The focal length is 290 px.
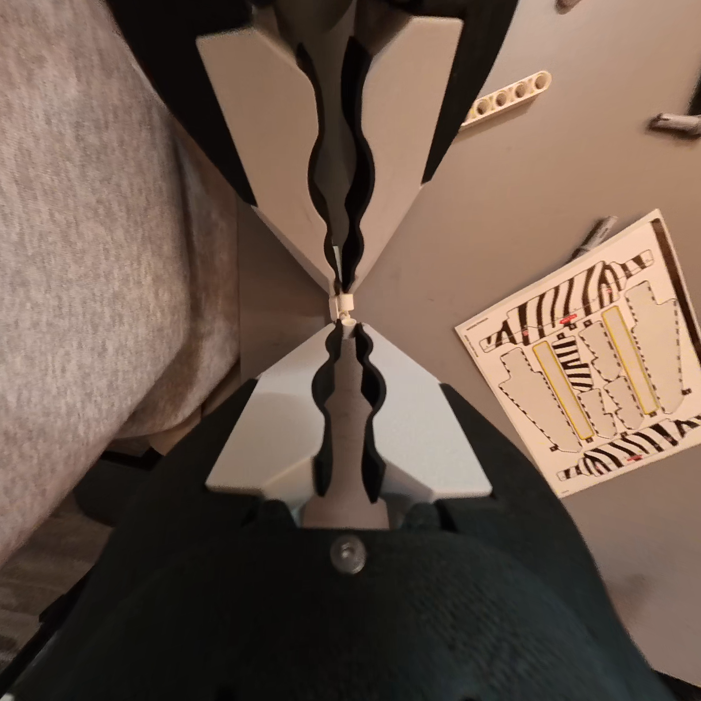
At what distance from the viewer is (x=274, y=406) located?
0.08 meters

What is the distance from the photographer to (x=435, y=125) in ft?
0.29

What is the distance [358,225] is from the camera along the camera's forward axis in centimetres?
11.1

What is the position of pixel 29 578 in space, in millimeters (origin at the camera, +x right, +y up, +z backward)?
(-1671, -1186, -1532)

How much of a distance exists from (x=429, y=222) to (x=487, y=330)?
2.66 inches

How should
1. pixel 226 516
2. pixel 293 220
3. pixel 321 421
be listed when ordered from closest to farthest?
pixel 226 516, pixel 321 421, pixel 293 220

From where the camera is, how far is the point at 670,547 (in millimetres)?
205

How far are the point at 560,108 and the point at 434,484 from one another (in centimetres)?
17.2

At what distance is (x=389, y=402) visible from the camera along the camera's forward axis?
86 mm

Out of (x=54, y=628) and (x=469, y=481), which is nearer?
(x=469, y=481)

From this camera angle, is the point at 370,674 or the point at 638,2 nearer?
the point at 370,674

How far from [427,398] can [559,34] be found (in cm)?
16.6

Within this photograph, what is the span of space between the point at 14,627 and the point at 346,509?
2.85m

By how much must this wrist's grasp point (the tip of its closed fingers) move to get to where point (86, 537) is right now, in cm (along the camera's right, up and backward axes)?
(-125.2, -90.1, -124.3)

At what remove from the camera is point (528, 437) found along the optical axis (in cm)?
18.8

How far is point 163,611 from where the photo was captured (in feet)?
0.14

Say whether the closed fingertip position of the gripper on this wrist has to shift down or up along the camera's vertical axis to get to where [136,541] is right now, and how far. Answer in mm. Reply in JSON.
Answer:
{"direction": "down", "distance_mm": 50}

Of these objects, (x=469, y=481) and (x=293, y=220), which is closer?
(x=469, y=481)

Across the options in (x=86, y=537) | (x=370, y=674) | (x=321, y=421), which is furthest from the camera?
(x=86, y=537)

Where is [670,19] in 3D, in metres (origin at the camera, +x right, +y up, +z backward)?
(0.130, 0.135, -0.120)

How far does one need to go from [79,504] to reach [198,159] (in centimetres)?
39.9

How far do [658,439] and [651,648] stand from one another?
207 mm

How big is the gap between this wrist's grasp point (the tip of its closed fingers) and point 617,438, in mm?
180

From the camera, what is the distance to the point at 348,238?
0.13 m

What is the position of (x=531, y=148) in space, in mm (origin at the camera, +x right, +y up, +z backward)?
(85, 95, -138)

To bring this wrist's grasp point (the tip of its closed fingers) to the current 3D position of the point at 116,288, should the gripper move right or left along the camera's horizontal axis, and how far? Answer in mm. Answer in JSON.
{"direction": "left", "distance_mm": 107}

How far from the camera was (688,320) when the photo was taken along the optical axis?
0.15 meters
